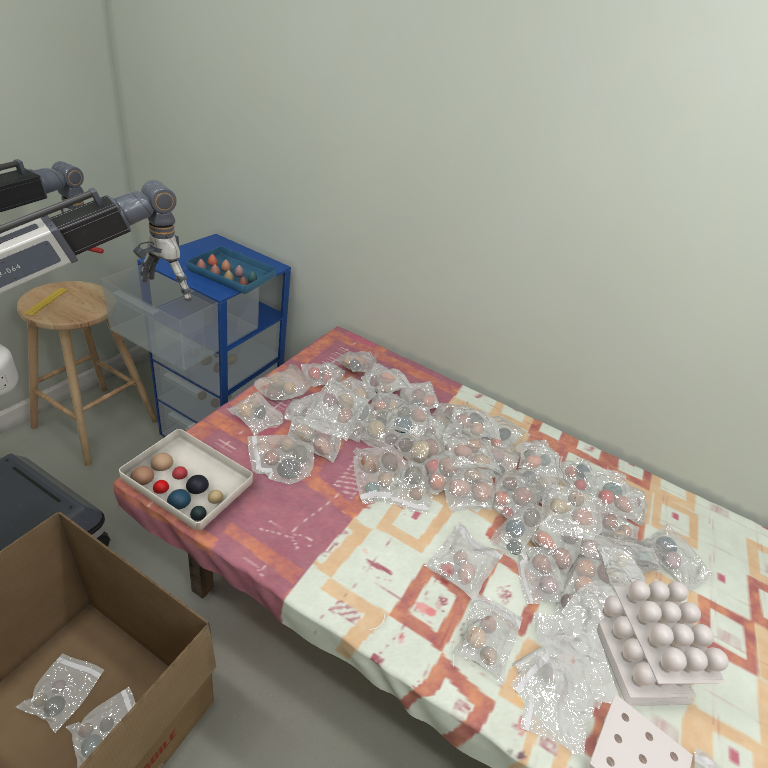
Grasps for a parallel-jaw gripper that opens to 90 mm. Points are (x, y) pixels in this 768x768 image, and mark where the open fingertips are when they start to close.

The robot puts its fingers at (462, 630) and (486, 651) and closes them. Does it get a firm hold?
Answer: Yes

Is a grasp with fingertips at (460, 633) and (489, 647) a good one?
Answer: Yes

